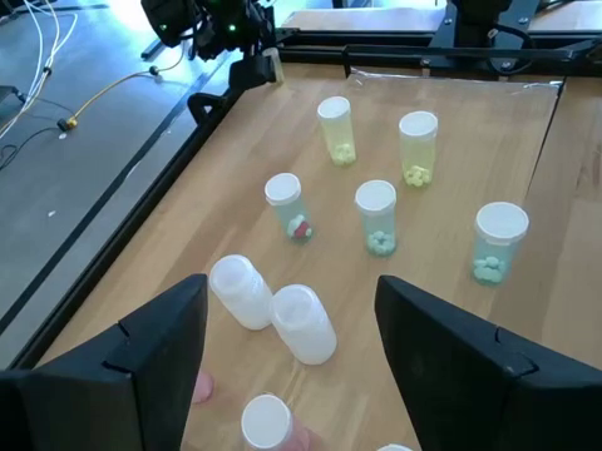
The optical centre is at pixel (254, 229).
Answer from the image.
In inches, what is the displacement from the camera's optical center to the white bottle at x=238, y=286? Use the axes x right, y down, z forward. (-0.4, 1.5, 10.5)
